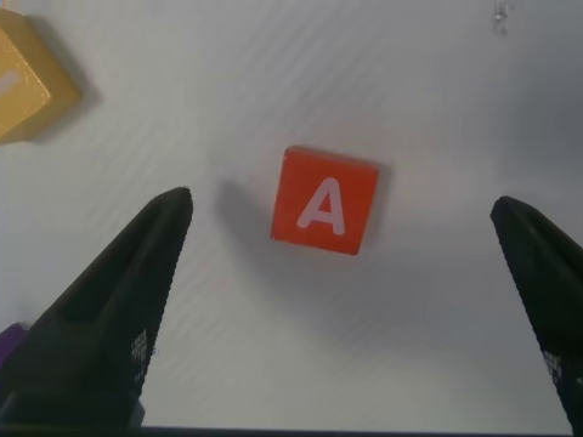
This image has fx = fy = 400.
Prompt: Width of the block at (324, 202) please. Answer in a sentence.
Response: In reality, the block at (324, 202) is 2.9 centimetres wide.

